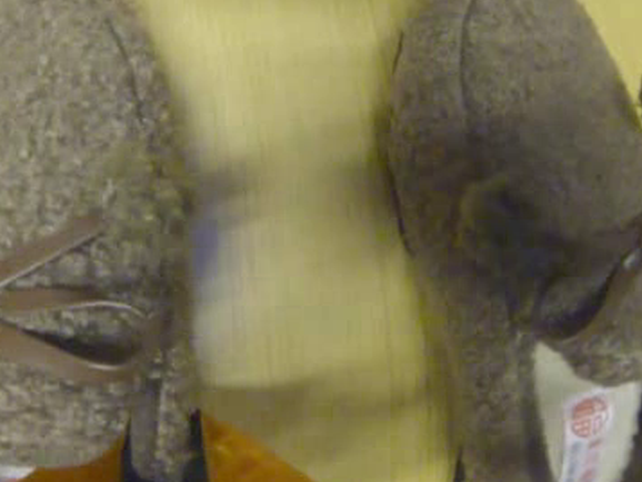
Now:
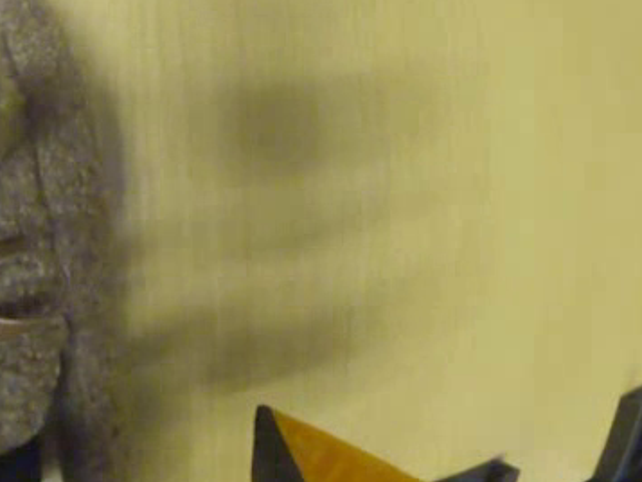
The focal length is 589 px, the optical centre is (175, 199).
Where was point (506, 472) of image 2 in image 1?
out of view
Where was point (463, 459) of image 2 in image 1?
out of view
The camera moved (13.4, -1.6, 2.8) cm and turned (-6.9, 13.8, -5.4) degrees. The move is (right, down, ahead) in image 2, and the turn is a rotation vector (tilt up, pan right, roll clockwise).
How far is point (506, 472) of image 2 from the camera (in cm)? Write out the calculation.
Same point in image 1: out of view, so can't triangulate
Depth by eye ≈ 22.8 cm
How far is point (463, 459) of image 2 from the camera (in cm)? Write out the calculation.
Same point in image 1: out of view, so can't triangulate
Depth by eye ≈ 23.1 cm
